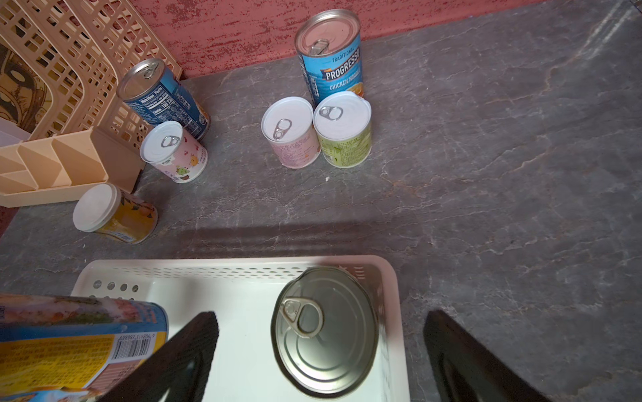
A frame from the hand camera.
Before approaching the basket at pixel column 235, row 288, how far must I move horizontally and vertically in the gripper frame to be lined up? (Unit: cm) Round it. Left by 11 centimeters and down by 14 centimeters
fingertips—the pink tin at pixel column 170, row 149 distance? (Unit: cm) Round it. 35 centimeters
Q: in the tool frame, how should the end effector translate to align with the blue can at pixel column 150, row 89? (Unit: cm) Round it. Left by 25 centimeters and up by 7 centimeters
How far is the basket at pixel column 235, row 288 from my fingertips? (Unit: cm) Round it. 23 centimeters
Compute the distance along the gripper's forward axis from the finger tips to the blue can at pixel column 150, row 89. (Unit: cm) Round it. 30 centimeters
